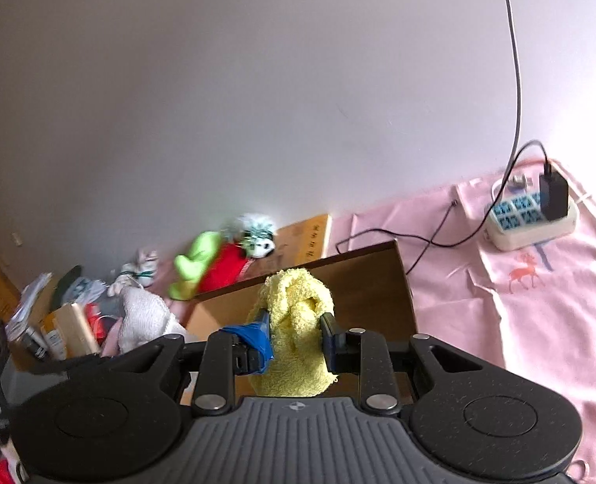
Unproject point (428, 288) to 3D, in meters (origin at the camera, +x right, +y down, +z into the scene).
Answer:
(0.189, 0.066, 0.391)

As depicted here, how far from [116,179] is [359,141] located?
64.6cm

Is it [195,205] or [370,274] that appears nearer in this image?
[370,274]

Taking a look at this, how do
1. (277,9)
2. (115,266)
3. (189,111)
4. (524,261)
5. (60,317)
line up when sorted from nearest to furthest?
(524,261) → (277,9) → (189,111) → (60,317) → (115,266)

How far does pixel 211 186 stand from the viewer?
26.05 inches

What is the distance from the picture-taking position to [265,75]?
1.603 ft

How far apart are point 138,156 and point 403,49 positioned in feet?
2.111

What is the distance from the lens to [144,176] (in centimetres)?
67.3

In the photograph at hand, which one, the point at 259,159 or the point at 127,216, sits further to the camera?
the point at 127,216

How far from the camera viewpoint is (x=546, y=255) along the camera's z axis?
0.311 metres

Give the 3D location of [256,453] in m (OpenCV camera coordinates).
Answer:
(-0.007, 0.038, 0.042)

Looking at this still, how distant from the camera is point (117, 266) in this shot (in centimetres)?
91.4

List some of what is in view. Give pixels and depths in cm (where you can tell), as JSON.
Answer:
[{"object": "pink sheet", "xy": [533, 304], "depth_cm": 27.7}, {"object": "black charger", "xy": [554, 195]}, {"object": "small yellow cloth", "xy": [294, 324], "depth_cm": 12.8}, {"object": "white towel", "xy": [145, 316]}, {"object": "box", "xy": [377, 280], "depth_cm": 37.9}]

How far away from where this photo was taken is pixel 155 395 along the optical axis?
5.4 centimetres

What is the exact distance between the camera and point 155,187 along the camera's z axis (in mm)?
688

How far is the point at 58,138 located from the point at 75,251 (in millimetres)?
493

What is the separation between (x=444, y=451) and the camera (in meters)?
0.038
